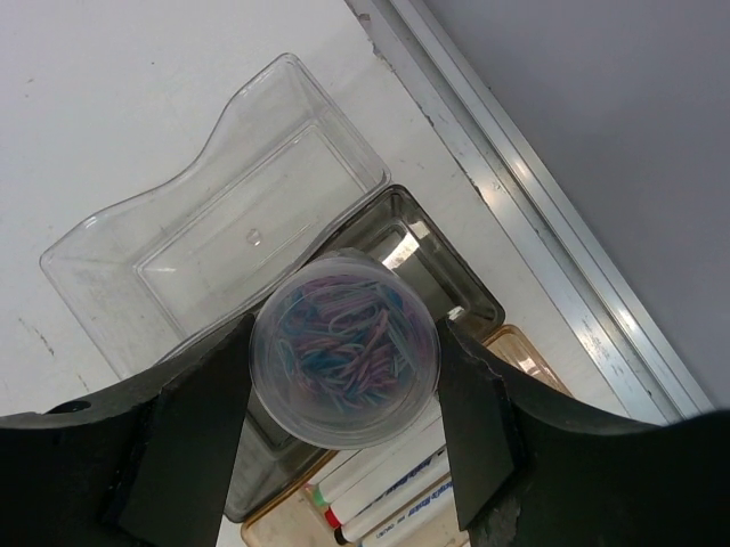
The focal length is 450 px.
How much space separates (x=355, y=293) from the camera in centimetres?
14.5

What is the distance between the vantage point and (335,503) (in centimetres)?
25.4

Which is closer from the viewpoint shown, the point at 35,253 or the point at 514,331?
the point at 514,331

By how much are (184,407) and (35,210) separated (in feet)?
0.887

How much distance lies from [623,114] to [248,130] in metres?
0.204

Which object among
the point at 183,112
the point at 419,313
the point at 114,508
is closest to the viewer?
the point at 114,508

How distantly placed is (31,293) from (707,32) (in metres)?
0.368

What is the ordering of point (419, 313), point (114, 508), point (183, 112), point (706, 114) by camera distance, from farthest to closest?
point (183, 112) → point (706, 114) → point (419, 313) → point (114, 508)

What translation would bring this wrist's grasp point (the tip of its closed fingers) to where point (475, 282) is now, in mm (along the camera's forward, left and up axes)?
(51, -55, 16)

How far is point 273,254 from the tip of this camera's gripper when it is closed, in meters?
0.136

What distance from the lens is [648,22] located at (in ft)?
0.549

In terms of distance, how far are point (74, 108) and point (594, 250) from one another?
0.342 meters

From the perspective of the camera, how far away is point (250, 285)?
10.74 inches

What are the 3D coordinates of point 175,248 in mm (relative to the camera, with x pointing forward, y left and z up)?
(276, 118, 19)

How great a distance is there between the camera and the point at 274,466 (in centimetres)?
25.8

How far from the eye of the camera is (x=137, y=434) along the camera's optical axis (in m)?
0.071

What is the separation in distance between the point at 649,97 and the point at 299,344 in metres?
0.178

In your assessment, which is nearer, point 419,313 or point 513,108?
point 419,313

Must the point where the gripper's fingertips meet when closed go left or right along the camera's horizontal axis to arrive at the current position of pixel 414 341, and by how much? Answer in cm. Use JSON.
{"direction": "right", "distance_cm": 2.2}

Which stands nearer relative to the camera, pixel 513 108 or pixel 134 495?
pixel 134 495

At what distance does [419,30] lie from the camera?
0.934ft

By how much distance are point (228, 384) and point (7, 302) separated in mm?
255

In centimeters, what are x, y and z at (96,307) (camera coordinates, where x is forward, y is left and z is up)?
(22.6, 13.7, -1.4)

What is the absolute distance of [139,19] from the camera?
0.279 metres

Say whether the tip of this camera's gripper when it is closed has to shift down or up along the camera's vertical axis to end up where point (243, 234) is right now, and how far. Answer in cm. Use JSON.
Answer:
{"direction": "up", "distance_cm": 4.5}

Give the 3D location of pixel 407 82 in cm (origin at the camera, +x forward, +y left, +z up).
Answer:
(28.0, -2.7, 12.4)

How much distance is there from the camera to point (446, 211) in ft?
0.868
